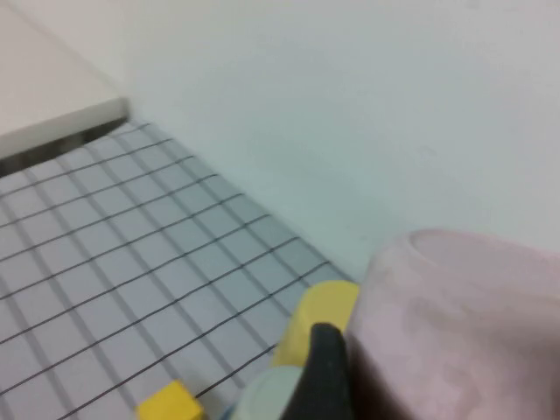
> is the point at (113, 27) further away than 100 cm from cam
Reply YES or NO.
NO
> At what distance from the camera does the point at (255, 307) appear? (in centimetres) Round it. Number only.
53
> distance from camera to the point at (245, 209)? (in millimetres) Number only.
636
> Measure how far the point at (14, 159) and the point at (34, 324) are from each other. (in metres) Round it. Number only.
0.30
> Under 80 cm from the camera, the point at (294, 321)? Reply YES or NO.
YES
